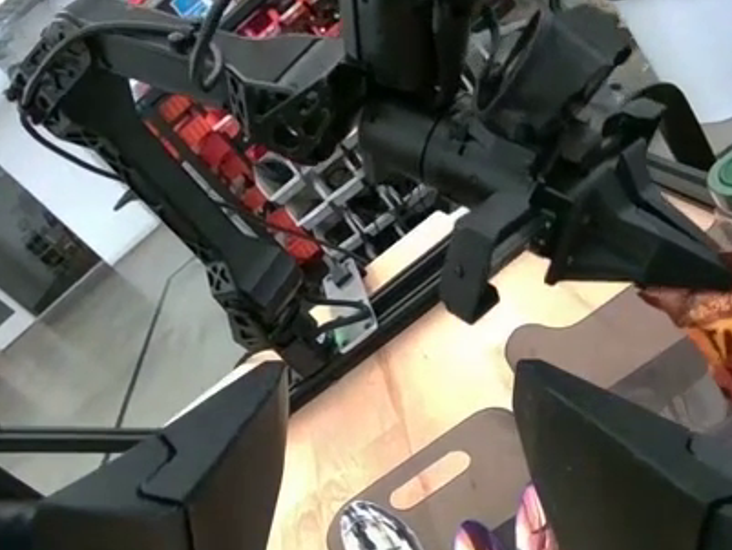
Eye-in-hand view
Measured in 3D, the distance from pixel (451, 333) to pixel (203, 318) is 130.3 inches.
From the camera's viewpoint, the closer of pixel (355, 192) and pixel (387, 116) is pixel (387, 116).
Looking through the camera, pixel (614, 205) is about 10.9 inches away.
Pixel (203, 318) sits 145.0 inches from the camera.
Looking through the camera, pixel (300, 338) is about 24.5 inches away.
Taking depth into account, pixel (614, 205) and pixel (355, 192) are 77.6 inches apart.
